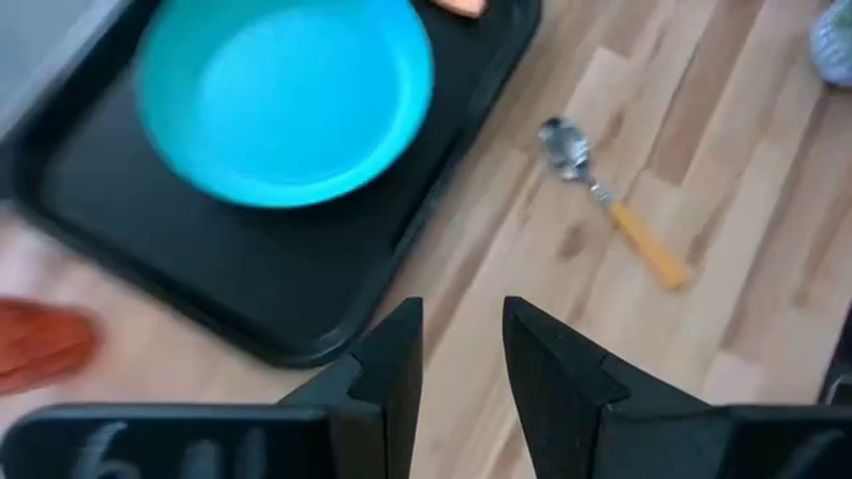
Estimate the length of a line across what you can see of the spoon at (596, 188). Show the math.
Physical size ~ 19.8 cm
Opposite edges: (545, 121), (674, 289)
Size in the image = sqrt((674 - 545)**2 + (289 - 121)**2) = 212 px
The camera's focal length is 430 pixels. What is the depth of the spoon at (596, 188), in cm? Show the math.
Depth = focal length * physical size / size in the image = 430 * 19.8 / 212 = 40.2 cm
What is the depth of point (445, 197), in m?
0.402
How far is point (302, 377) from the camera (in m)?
0.365
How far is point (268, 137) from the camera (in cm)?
39.6
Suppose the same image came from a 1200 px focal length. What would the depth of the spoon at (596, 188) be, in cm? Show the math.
Depth = focal length * physical size / size in the image = 1200 * 19.8 / 212 = 112.1 cm
